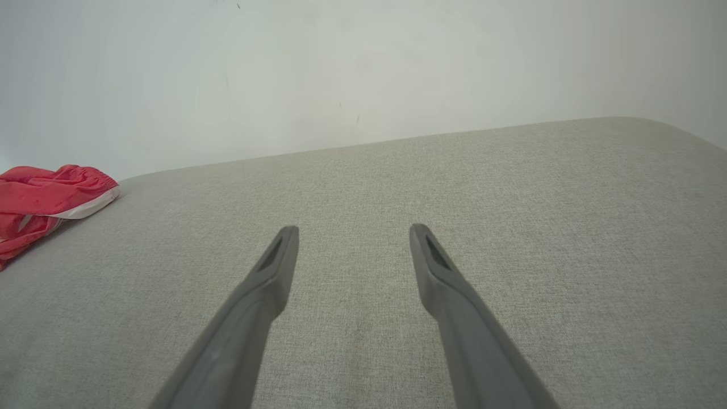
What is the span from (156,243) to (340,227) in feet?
0.733

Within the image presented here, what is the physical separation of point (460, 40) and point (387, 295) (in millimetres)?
520

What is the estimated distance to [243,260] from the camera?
0.269m

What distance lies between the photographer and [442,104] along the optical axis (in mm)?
579

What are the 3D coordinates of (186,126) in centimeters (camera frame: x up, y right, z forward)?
(25.1, -45.4, 68.9)

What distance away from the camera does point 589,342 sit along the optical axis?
165 mm

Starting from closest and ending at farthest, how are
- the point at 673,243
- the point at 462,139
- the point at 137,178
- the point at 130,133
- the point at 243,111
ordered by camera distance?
the point at 673,243 → the point at 462,139 → the point at 137,178 → the point at 243,111 → the point at 130,133

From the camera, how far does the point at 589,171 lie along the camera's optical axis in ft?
0.939

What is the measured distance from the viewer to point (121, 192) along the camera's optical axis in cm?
49.7

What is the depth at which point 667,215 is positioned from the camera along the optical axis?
0.224 m

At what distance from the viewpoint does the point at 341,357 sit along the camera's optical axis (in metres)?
0.187

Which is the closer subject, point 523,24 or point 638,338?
point 638,338

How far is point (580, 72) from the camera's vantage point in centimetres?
50.8

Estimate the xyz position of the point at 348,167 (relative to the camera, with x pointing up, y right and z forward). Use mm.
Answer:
(81, -25, 388)

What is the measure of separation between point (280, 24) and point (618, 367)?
0.685 metres

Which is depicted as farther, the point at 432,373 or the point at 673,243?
the point at 673,243

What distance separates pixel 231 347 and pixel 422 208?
0.781 feet

